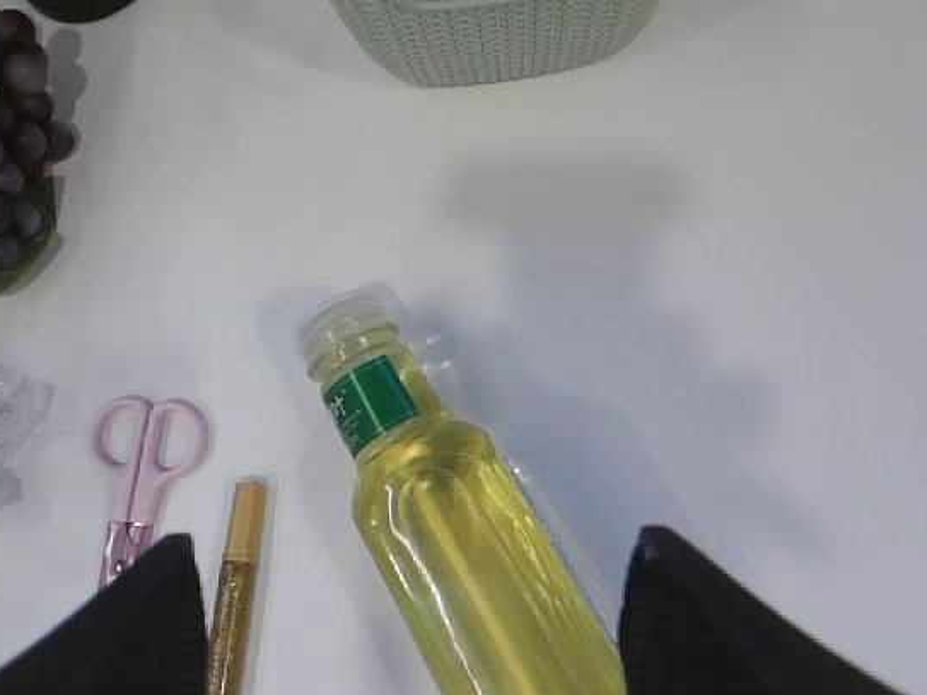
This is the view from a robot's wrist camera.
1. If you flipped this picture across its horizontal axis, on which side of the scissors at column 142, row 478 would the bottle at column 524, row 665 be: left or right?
right
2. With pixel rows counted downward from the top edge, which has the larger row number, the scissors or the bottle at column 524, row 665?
the bottle
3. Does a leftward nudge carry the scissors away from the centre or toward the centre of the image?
away from the centre
